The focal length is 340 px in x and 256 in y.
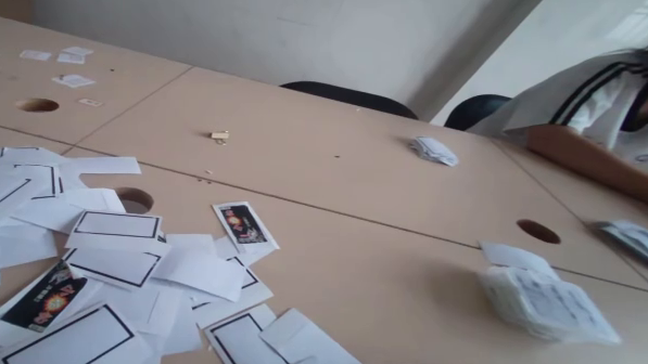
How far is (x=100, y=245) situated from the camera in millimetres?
230

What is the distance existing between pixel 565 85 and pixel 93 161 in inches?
42.59

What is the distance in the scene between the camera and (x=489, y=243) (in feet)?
1.612

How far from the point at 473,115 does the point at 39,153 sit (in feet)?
4.307

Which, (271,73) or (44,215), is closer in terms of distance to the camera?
(44,215)

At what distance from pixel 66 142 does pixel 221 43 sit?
58.08 inches

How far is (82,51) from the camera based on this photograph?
1.908 ft

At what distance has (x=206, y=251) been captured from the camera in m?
0.280

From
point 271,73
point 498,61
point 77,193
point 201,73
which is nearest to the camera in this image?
point 77,193

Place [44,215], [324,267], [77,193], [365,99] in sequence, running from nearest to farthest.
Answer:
1. [44,215]
2. [77,193]
3. [324,267]
4. [365,99]

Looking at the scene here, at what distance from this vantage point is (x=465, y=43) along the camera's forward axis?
5.611 ft

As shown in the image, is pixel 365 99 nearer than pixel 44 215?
No

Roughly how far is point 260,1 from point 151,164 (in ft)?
5.009

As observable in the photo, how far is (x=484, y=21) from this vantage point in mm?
1638

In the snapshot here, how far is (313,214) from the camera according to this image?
0.397 m

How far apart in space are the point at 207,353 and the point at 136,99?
1.564 ft

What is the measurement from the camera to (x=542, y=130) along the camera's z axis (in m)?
0.926

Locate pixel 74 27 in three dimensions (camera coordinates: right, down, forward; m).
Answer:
(-1.103, -0.932, 1.281)

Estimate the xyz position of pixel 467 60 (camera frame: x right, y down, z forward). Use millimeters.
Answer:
(599, -720, 1764)

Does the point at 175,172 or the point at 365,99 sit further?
the point at 365,99

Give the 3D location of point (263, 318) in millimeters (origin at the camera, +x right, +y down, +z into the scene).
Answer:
(-45, 134, 253)

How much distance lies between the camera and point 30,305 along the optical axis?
0.180 m

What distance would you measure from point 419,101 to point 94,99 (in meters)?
1.704
